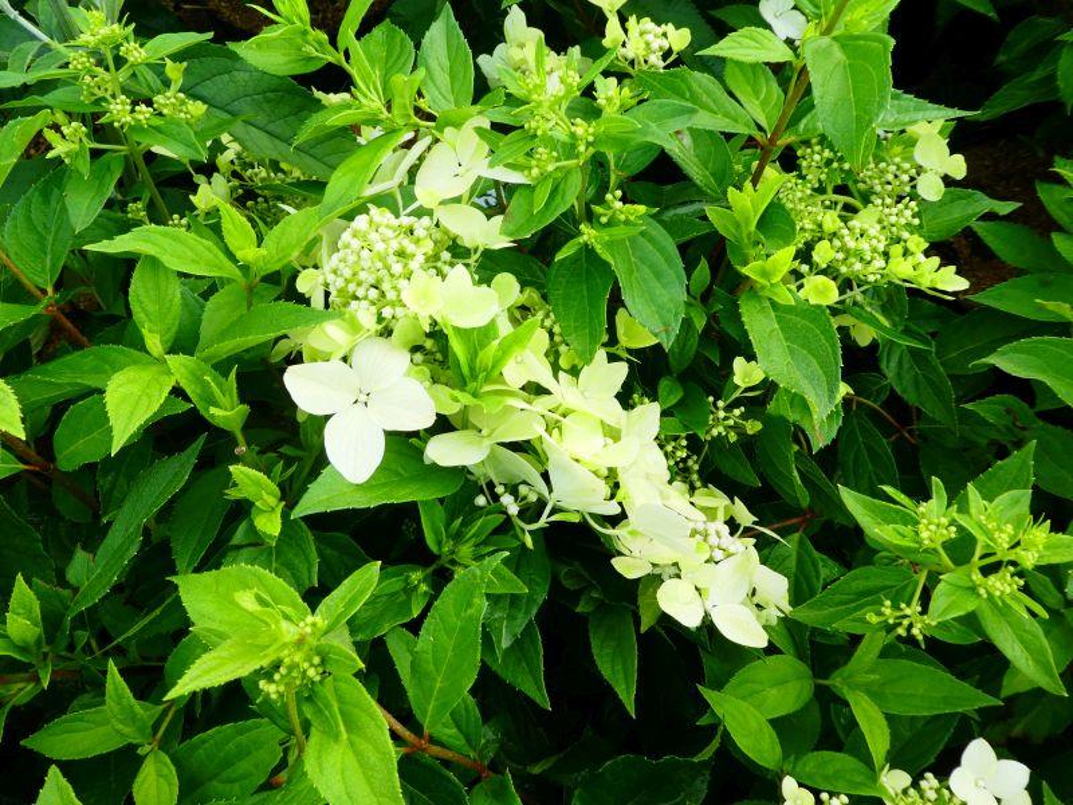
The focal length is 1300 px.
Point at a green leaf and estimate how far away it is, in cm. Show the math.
Location: (134, 522)
Opposite edges: (71, 615), (201, 436)
Size in pixels = √((201 − 71)² + (615 − 436)²) = 221 px
Real size ≈ 7.2 cm
Depth = focal length × real size ÷ size in pixels = 1300 × 7.2 ÷ 221 = 42.4 cm
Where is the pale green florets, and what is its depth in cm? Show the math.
Location: (861, 222)
Opposite edges: (794, 172), (959, 289)
Size in pixels = √((959 − 794)² + (289 − 172)²) = 202 px
Real size ≈ 7.4 cm
Depth = focal length × real size ÷ size in pixels = 1300 × 7.4 ÷ 202 = 47.6 cm
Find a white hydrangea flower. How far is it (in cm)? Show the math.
Location: (361, 403)
Opposite edges: (298, 405), (431, 401)
Size in pixels = √((431 − 298)² + (405 − 401)²) = 133 px
Real size ≈ 3.9 cm
Depth = focal length × real size ÷ size in pixels = 1300 × 3.9 ÷ 133 = 38.1 cm
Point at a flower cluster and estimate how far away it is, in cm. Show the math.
Location: (518, 401)
Opposite edges: (329, 240), (779, 615)
Size in pixels = √((779 − 329)² + (615 − 240)²) = 586 px
Real size ≈ 18.2 cm
Depth = focal length × real size ÷ size in pixels = 1300 × 18.2 ÷ 586 = 40.4 cm
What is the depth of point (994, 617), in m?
0.423
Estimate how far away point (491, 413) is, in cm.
39.8
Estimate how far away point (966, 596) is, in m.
0.418
